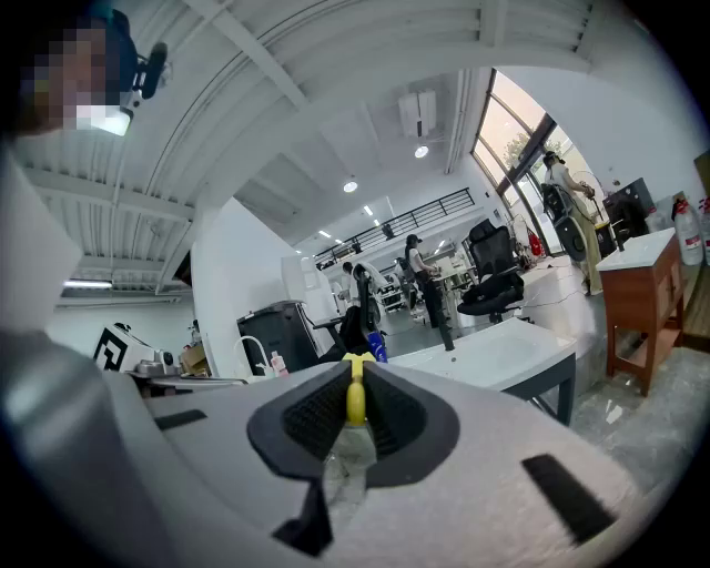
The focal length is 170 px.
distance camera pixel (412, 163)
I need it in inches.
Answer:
~215.7 inches
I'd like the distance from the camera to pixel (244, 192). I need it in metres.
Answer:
~4.759 metres
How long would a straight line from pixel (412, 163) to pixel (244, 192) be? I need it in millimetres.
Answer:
~6218 millimetres
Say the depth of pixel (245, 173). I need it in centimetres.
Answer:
~136.0 centimetres
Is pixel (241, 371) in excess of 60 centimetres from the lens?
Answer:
yes
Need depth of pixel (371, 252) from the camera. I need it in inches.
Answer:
~257.1 inches
